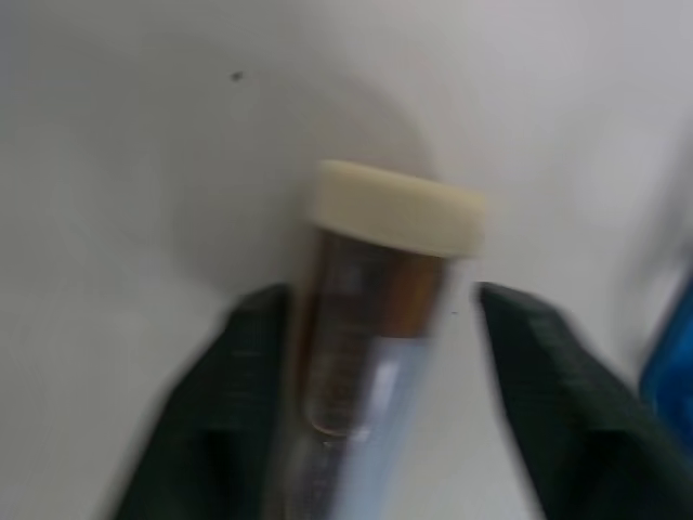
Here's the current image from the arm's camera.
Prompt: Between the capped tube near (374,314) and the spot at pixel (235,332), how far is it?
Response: Approx. 1.1 in

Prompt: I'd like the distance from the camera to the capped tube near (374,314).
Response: Approx. 3.5 in

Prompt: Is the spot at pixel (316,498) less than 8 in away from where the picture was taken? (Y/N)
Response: Y

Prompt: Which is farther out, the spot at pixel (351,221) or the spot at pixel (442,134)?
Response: The spot at pixel (442,134)

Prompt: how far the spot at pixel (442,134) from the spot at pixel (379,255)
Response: Approx. 1.5 in

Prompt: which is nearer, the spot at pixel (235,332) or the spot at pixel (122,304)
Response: The spot at pixel (235,332)

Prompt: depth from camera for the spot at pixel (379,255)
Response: Approx. 3.5 in

